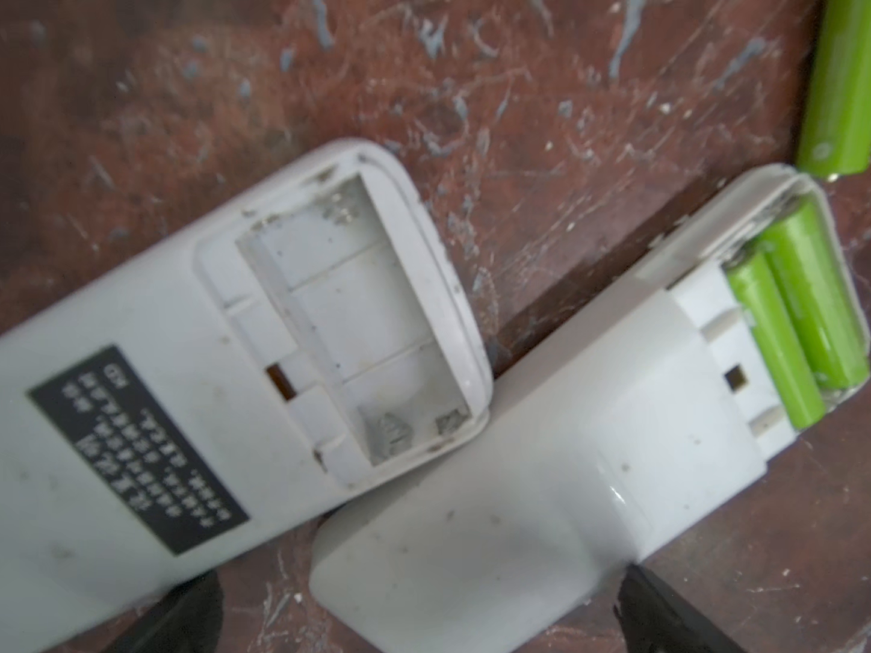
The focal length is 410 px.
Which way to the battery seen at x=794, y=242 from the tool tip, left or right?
Confirmed: right.

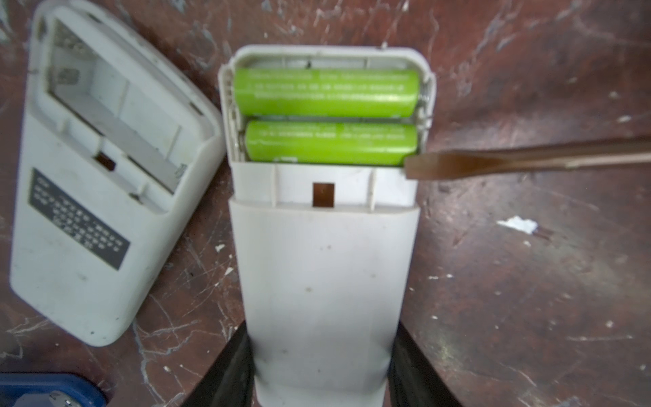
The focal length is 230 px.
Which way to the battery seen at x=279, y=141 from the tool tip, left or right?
Confirmed: left.

